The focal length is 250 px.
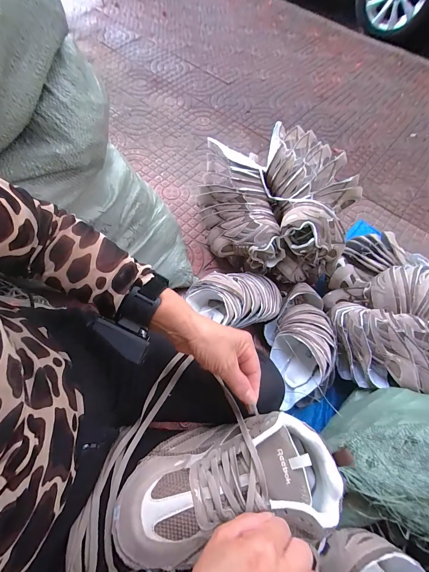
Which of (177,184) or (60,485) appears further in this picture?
(177,184)

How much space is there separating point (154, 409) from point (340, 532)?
40.7 cm

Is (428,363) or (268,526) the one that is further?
(428,363)

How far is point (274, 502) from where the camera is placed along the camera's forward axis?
0.874 feet

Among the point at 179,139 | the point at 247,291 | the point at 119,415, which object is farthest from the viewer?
the point at 179,139

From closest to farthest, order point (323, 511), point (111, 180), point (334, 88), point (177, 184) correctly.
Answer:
point (323, 511)
point (111, 180)
point (177, 184)
point (334, 88)

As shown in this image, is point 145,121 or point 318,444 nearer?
point 318,444

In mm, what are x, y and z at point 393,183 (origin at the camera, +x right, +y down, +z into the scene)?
(912, -522, 1276)

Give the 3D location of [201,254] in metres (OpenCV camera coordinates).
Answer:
(-0.052, -0.126, 1.015)

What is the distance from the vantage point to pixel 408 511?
398 millimetres

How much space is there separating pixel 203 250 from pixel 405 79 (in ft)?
6.745

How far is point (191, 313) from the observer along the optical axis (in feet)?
0.937

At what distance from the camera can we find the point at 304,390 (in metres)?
0.715

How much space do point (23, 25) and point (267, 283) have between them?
73.9 centimetres

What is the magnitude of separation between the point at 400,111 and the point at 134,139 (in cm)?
161.5

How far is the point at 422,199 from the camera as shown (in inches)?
48.73

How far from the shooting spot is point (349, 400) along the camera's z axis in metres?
0.701

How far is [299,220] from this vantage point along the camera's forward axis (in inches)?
27.32

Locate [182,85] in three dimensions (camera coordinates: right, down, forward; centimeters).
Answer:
(-20.1, -124.6, 155.8)

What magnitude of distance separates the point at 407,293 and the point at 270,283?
1.285 feet

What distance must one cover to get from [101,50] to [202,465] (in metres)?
2.551

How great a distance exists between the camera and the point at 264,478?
0.278 m

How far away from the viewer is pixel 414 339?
0.641 metres
